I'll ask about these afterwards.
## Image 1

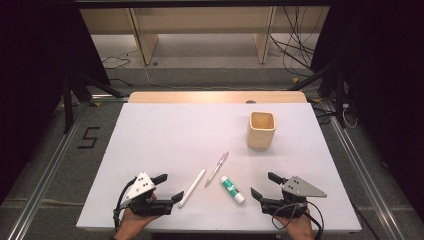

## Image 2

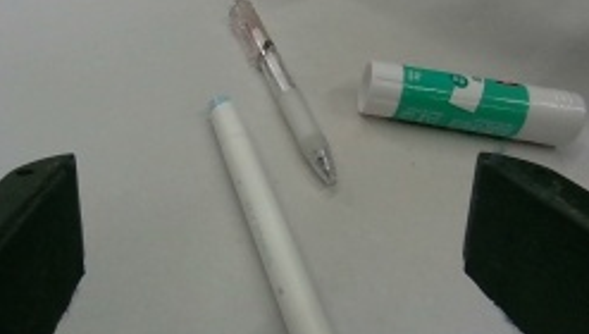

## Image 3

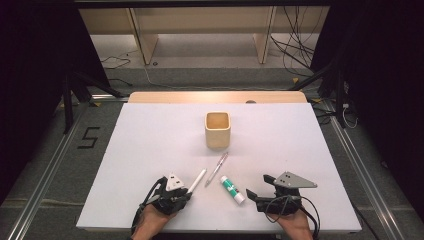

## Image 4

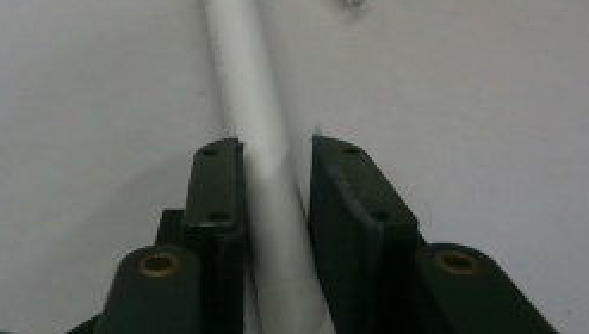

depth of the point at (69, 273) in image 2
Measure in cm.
about 8.6 centimeters
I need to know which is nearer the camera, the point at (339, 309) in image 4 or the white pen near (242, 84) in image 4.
the point at (339, 309) in image 4
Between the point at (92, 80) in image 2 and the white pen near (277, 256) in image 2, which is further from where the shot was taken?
the point at (92, 80) in image 2
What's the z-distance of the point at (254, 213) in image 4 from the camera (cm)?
about 9.2 centimeters
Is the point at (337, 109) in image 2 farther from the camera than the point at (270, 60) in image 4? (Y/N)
Y
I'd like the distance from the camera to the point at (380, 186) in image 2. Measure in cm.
about 21.7 centimeters
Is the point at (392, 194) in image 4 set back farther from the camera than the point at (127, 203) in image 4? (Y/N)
N
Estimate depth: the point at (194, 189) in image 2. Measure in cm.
about 19.5 centimeters
